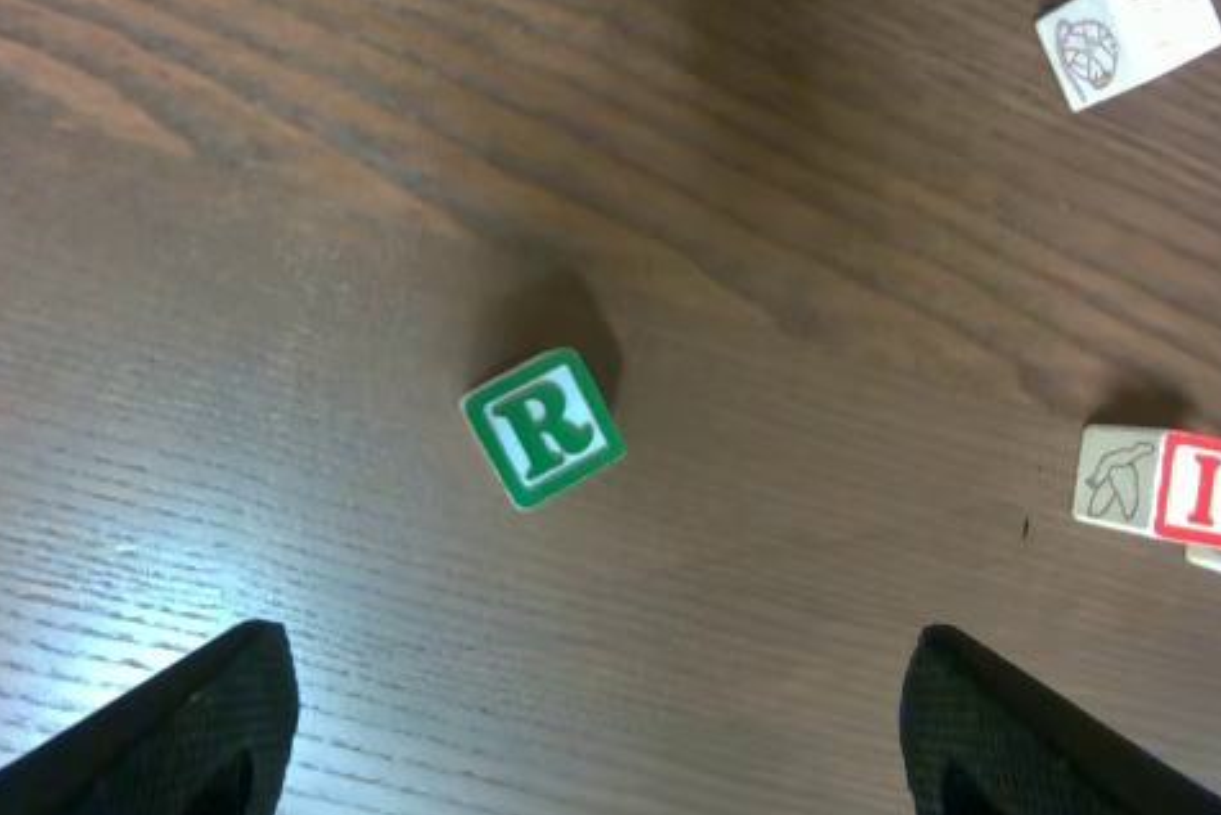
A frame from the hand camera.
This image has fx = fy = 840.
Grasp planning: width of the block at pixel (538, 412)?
around 0.029 metres
